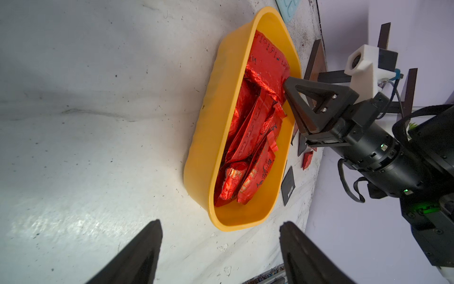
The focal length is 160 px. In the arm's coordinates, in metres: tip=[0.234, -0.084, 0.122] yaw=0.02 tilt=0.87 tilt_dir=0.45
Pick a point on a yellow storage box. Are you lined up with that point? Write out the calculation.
Yellow storage box: pixel (221, 98)
Where the gripper would land if it went straight down: (147, 181)
Gap right in the picture ≈ 0.063 m
Gap up in the picture ≈ 0.081 m
Picture right, in the arm's axes = (cos(yaw), sin(yaw)) = (cos(0.02), sin(0.02)) = (1.000, 0.020)
Picture up, in the arm's axes = (-sin(yaw), cos(yaw)) = (-0.020, 1.000)
Move = gap right × picture right + gap up × picture up = 0.063 × (1.000, 0.020) + 0.081 × (-0.020, 1.000) = (0.061, 0.082) m
New position = tip + move = (0.234, -0.084) + (0.061, 0.082) = (0.295, -0.002) m
Length of the move = √(0.061² + 0.082²) = 0.102 m
Lined up (within 0.02 m)? 0.102 ≥ 0.02, so no
